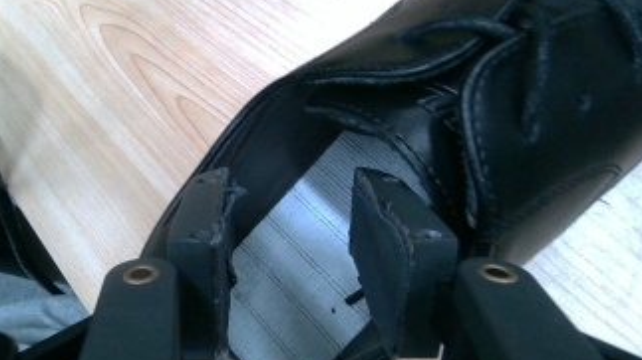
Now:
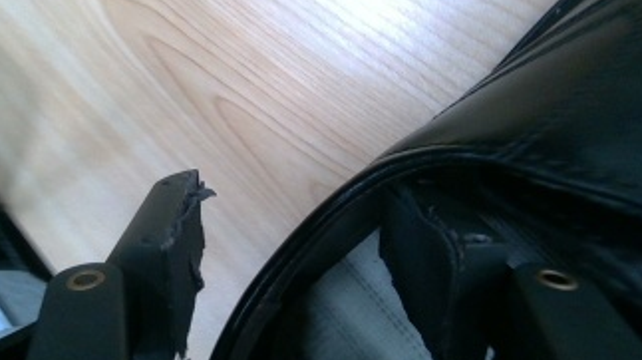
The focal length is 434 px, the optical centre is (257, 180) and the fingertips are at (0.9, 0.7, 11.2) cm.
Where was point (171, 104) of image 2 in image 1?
[145, 103]
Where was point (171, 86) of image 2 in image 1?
[146, 90]
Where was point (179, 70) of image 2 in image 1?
[153, 78]
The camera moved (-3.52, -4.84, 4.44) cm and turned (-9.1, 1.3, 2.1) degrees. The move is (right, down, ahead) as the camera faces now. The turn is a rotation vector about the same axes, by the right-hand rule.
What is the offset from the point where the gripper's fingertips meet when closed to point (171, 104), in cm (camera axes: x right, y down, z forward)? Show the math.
In image 1: (145, 103)
Lens distortion: small
Without the rotation = (145, 103) rotated by (9.1, -1.3, -2.1) degrees = (125, 33)
Shift in y = 33 - 104 = -71 px
Pixels from centre = 33 - 180 = -147 px
Depth = (focal length * move down - pixels from centre * move ahead) / shift = (434 * (-4.84) - (-147) * 4.44) / (-71) = (-2100.56 - (-652.68)) / (-71) = -1447.88 / (-71) = 20.4 cm
Right of the camera = (x - centre x) * depth / focal length = (171 - 257) * 20.4 / 434 = -4.0 cm
Down from the camera = (y - centre y) * depth / focal length = (104 - 180) * 20.4 / 434 = -3.6 cm
Offset = (right, down, depth) - fingertips = (-4.0, -3.6, 20.4) - (0.9, 0.7, 11.2) = (-4.9, -4.3, 9.2) cm
Between the fingers? no
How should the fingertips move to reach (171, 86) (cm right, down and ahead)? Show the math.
In image 1: (146, 90)
Lens distortion: small
Without the rotation = (146, 90) rotated by (9.1, -1.3, -2.1) degrees = (125, 19)
Shift in y = 19 - 86 = -67 px
Pixels from centre = 19 - 180 = -161 px
Depth = (focal length * move down - pixels from centre * move ahead) / shift = (434 * (-4.84) - (-161) * 4.44) / (-67) = (-2100.56 - (-714.84)) / (-67) = -1385.72 / (-67) = 20.7 cm
Right of the camera = (x - centre x) * depth / focal length = (171 - 257) * 20.7 / 434 = -4.1 cm
Down from the camera = (y - centre y) * depth / focal length = (86 - 180) * 20.7 / 434 = -4.5 cm
Offset = (right, down, depth) - fingertips = (-4.1, -4.5, 20.7) - (0.9, 0.7, 11.2) = (-5.0, -5.2, 9.5) cm
Between the fingers? no
